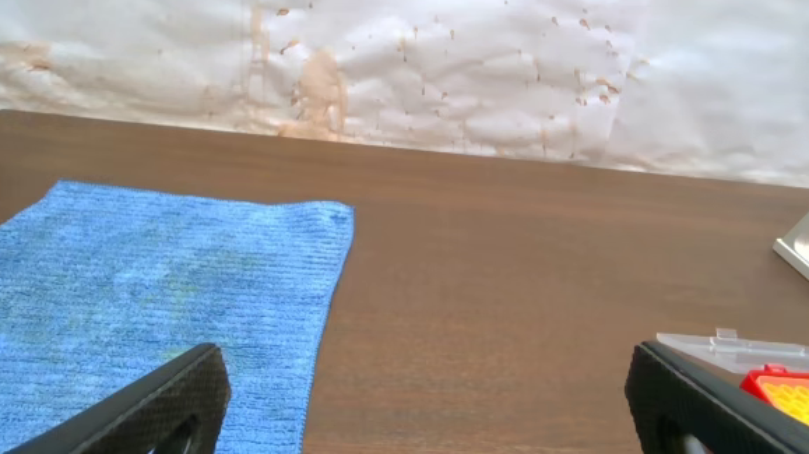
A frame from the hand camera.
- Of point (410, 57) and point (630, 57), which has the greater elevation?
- Point (630, 57)
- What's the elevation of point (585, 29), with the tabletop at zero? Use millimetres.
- 174 mm
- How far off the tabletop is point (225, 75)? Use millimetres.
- 71 mm
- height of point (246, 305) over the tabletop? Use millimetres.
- 0 mm
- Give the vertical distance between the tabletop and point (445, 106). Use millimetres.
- 61 mm
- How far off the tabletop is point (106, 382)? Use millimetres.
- 0 mm
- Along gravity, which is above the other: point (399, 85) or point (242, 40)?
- Point (242, 40)
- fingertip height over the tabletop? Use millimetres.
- 170 mm
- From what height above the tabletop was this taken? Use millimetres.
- 250 mm
